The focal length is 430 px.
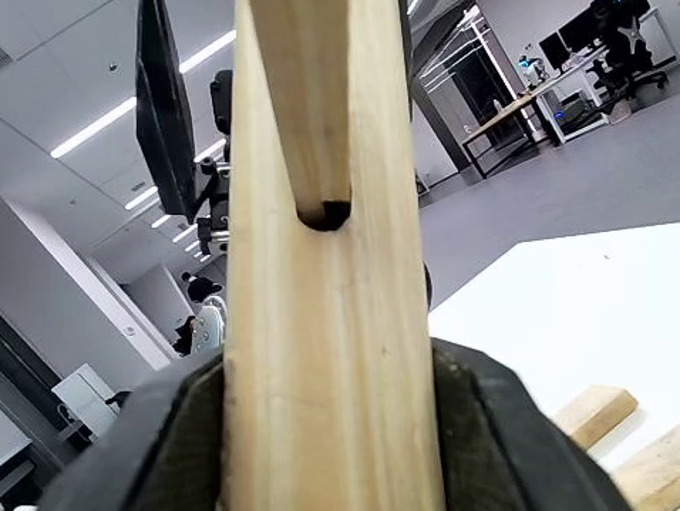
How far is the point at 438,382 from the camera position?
0.076 metres

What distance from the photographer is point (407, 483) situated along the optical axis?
6.8 cm

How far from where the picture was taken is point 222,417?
0.248ft

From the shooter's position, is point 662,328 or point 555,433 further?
point 662,328

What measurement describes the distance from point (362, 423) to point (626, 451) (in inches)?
12.87

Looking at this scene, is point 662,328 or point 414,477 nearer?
point 414,477

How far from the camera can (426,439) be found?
0.234 feet

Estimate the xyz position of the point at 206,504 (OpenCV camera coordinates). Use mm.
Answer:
(-22, 41, 67)

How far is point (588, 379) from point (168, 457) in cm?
43.6

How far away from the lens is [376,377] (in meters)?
0.074

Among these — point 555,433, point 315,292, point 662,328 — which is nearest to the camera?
point 555,433

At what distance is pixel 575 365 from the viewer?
16.89 inches

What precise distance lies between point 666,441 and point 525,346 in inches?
9.64

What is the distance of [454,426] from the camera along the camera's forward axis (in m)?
0.069

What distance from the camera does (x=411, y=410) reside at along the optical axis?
0.072 meters

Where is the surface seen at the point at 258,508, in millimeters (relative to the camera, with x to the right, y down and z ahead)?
(-14, 42, 68)

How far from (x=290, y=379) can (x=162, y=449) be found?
0.024 m

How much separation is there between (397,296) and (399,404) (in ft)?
0.064

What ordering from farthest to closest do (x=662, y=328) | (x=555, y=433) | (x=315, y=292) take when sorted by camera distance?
(x=662, y=328) → (x=315, y=292) → (x=555, y=433)

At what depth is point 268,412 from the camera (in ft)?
0.240

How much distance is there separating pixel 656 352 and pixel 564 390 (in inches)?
3.29

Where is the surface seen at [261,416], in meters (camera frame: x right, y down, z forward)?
(-0.014, 0.028, 0.073)

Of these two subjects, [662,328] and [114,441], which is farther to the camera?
[662,328]
